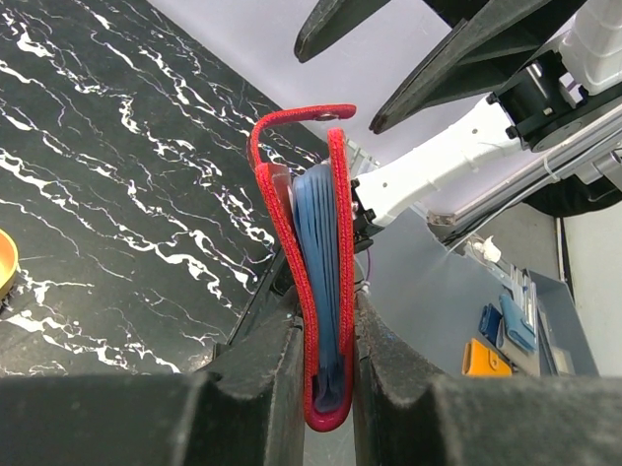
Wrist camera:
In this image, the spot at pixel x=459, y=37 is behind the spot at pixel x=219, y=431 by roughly eleven centimetres.
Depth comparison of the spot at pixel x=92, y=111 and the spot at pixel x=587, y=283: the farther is the spot at pixel x=587, y=283.
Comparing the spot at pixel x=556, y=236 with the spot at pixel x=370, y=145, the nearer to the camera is the spot at pixel x=370, y=145.
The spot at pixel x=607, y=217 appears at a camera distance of two hundred eighty centimetres.
